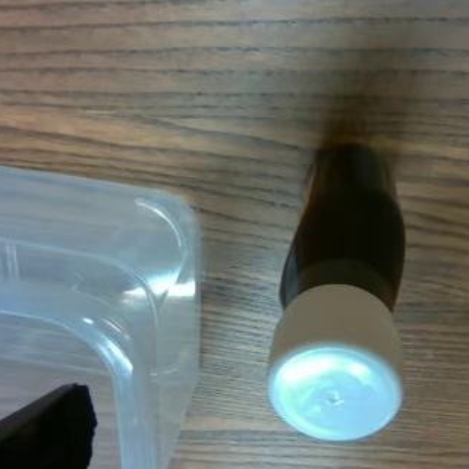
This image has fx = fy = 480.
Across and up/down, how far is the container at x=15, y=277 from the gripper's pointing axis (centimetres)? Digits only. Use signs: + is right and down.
(-14.0, 4.5)
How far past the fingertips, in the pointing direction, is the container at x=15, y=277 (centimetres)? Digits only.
13.4
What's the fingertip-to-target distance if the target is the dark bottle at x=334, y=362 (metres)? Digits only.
0.013
